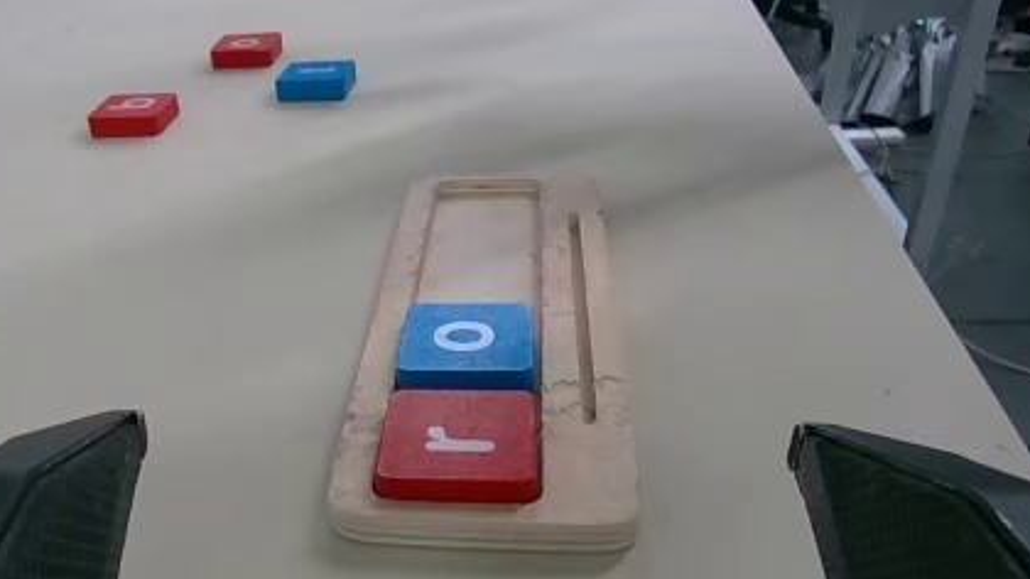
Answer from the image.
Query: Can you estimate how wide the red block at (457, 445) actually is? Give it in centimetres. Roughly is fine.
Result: Approximately 3cm
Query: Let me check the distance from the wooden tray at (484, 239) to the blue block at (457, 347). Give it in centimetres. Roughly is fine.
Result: Approximately 7cm
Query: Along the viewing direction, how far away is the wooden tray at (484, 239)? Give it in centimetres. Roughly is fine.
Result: Approximately 28cm
